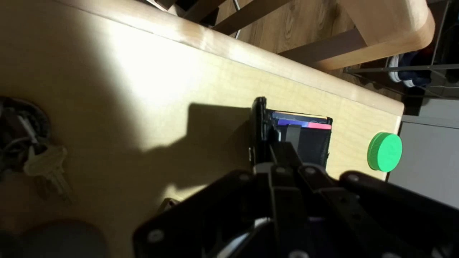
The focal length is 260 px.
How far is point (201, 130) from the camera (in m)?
0.27
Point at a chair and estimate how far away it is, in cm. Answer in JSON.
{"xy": [394, 28], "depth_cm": 26.0}
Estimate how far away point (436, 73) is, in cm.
125.9
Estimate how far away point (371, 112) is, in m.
0.39
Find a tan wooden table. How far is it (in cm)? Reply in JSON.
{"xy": [222, 82], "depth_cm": 26.8}
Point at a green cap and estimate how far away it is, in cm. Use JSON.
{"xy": [385, 152], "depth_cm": 40.3}
